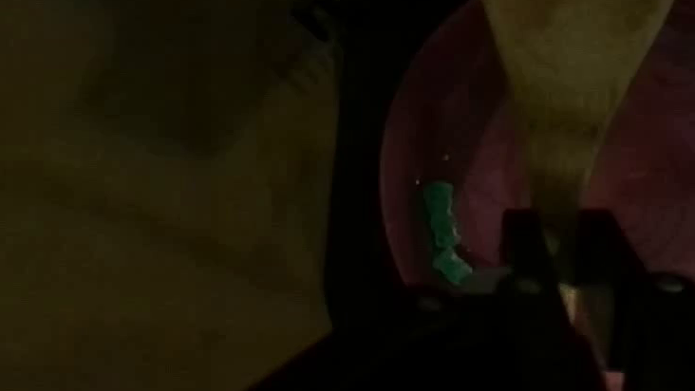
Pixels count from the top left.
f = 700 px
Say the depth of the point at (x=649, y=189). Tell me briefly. Depth: 26.6 cm.
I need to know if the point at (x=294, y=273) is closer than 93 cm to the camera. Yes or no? Yes
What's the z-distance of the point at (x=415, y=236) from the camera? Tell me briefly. About 31.2 cm.
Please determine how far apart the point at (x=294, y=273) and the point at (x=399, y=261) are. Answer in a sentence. The distance is about 18.5 cm.
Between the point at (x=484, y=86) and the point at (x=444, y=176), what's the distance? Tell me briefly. Approximately 4.4 cm.
